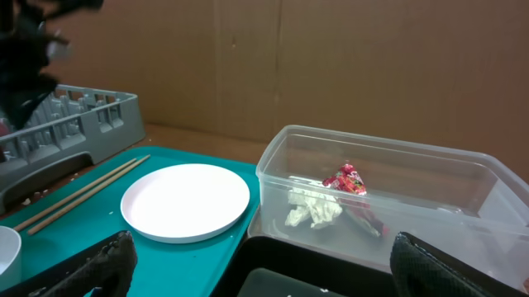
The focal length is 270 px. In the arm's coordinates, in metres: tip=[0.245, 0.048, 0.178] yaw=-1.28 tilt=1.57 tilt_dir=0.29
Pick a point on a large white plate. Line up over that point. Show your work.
Large white plate: pixel (186, 201)
Spot straight below the gripper: below the image
Gap right in the image ≈ -0.108 m
Gap up in the image ≈ 0.270 m
Image right, in the arm's axes = (cos(yaw), sin(yaw)) = (cos(-1.28), sin(-1.28)) = (0.287, -0.958)
Image up, in the arm's axes = (-sin(yaw), cos(yaw)) = (0.958, 0.287)
Move = gap right * image right + gap up * image up = -0.108 * (0.287, -0.958) + 0.270 * (0.958, 0.287) = (0.228, 0.181) m
New position = tip + move = (0.245, 0.048) + (0.228, 0.181) = (0.473, 0.229) m
Length of the move = sqrt(0.228^2 + 0.181^2) = 0.291 m
Lined up already (within 0.02 m)? 0.291 >= 0.02, so no
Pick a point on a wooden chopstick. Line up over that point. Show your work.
Wooden chopstick: pixel (70, 206)
Spot straight below the gripper: below the image
Gap right in the image ≈ -0.270 m
Gap up in the image ≈ 0.245 m
Image right, in the arm's axes = (cos(yaw), sin(yaw)) = (cos(-1.28), sin(-1.28)) = (0.287, -0.958)
Image up, in the arm's axes = (-sin(yaw), cos(yaw)) = (0.958, 0.287)
Move = gap right * image right + gap up * image up = -0.270 * (0.287, -0.958) + 0.245 * (0.958, 0.287) = (0.157, 0.329) m
New position = tip + move = (0.245, 0.048) + (0.157, 0.329) = (0.402, 0.377) m
Length of the move = sqrt(0.157^2 + 0.329^2) = 0.365 m
Lined up already (within 0.02 m)? 0.365 >= 0.02, so no
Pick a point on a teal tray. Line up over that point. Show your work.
Teal tray: pixel (178, 271)
Spot straight below the gripper: below the image
Gap right in the image ≈ -0.084 m
Gap up in the image ≈ 0.145 m
Image right, in the arm's axes = (cos(yaw), sin(yaw)) = (cos(-1.28), sin(-1.28)) = (0.287, -0.958)
Image up, in the arm's axes = (-sin(yaw), cos(yaw)) = (0.958, 0.287)
Move = gap right * image right + gap up * image up = -0.084 * (0.287, -0.958) + 0.145 * (0.958, 0.287) = (0.115, 0.122) m
New position = tip + move = (0.245, 0.048) + (0.115, 0.122) = (0.360, 0.170) m
Length of the move = sqrt(0.115^2 + 0.122^2) = 0.168 m
Lined up already (within 0.02 m)? 0.168 >= 0.02, so no
